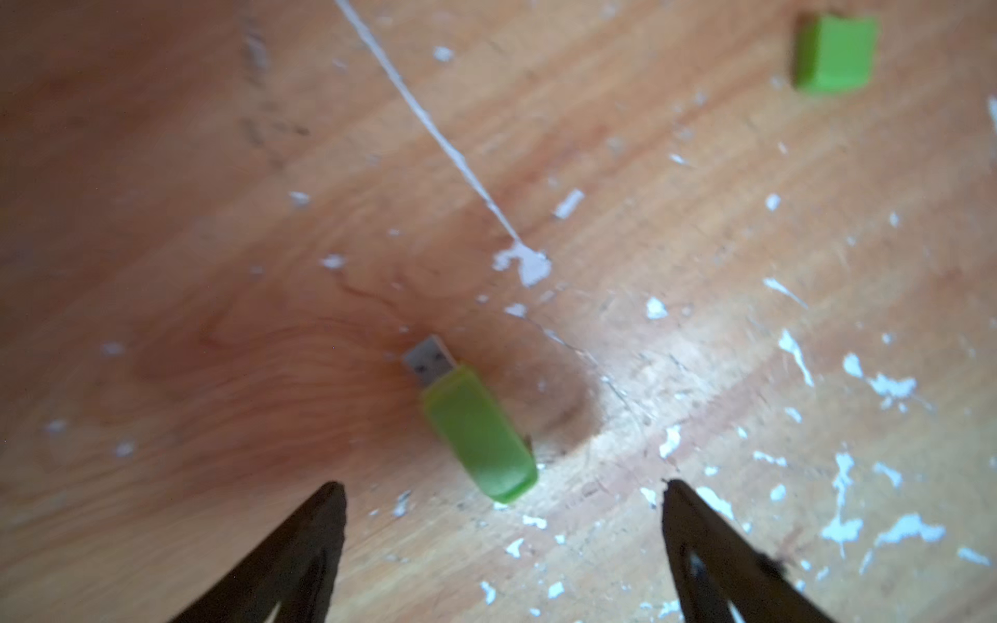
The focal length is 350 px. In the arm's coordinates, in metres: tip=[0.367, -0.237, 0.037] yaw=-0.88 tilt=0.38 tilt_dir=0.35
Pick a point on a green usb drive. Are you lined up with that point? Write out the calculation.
Green usb drive: at (474, 432)
Where the gripper would land: (503, 490)
Error right in the image ≈ -0.008 m
Error up in the image ≈ 0.016 m
Image right, in the arm's axes = (cos(yaw), sin(yaw)) = (cos(-0.88), sin(-0.88)) = (0.637, -0.771)
Image up, in the arm's axes = (-sin(yaw), cos(yaw)) = (0.771, 0.637)
Move = error right × image right + error up × image up = -0.008 × (0.637, -0.771) + 0.016 × (0.771, 0.637) = (0.007, 0.016) m
Goal = tip + move = (0.367, -0.237) + (0.007, 0.016) = (0.374, -0.221) m
Distance to move = √(0.007² + 0.016²) = 0.017 m
Lined up (within 0.02 m)? 0.017 < 0.02, so yes
